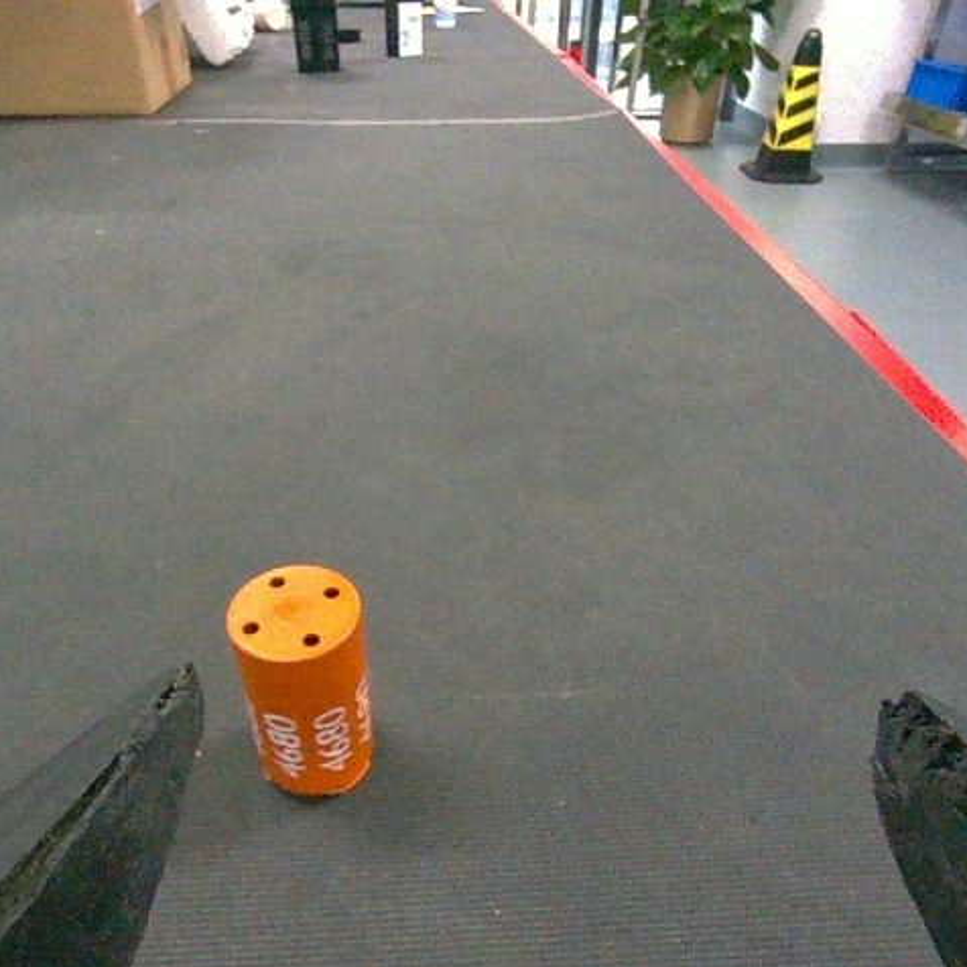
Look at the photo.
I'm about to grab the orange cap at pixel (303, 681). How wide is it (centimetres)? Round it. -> about 4 centimetres
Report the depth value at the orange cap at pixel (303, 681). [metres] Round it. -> about 0.26 metres
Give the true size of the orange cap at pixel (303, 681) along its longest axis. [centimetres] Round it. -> about 9 centimetres
